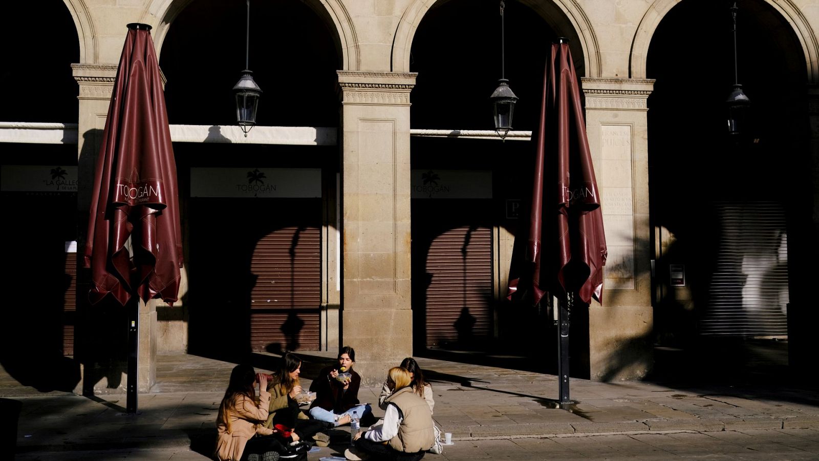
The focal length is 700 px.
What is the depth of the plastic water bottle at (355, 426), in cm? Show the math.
Edge pixels: (353, 409), (353, 443)
Actual size ≈ 38.3 cm
Apparent size = 443 - 409 = 34 px
Distance = focal length × actual size / apparent size = 700 × 38.3 / 34 = 788.5 cm
